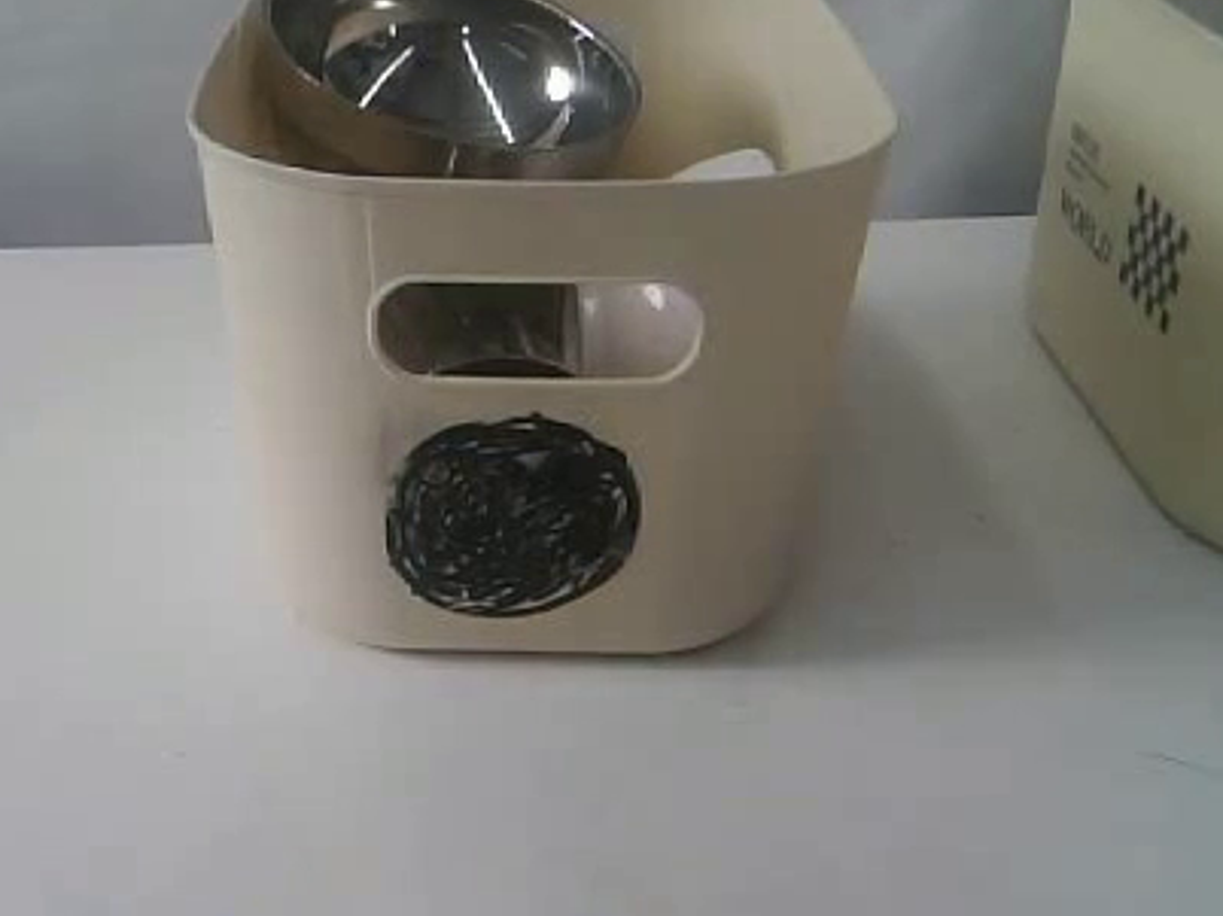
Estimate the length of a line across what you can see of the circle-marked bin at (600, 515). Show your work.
True size ≈ 14.8 cm
Opposite edges: (229, 311), (847, 311)
Size in pixels = 847 - 229 = 618 px
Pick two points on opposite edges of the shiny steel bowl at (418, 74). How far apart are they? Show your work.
True size ≈ 11.8 cm
Opposite edges: (261, 68), (638, 79)
Size in pixels = sqrt((638 - 261)^2 + (79 - 68)^2) = 377 px
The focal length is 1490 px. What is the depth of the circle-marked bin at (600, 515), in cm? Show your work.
Distance = focal length * true size / size in pixels = 1490 * 14.8 / 618 = 35.7 cm
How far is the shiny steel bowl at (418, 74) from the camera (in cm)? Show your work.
Distance = focal length * true size / size in pixels = 1490 * 11.8 / 377 = 46.6 cm
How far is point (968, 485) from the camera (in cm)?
50.7
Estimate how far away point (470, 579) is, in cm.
39.1
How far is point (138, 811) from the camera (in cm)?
37.5
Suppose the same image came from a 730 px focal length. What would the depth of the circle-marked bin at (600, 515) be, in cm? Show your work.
Distance = focal length * true size / size in pixels = 730 * 14.8 / 618 = 17.5 cm
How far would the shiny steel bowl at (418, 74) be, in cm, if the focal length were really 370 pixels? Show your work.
Distance = focal length * true size / size in pixels = 370 * 11.8 / 377 = 11.6 cm
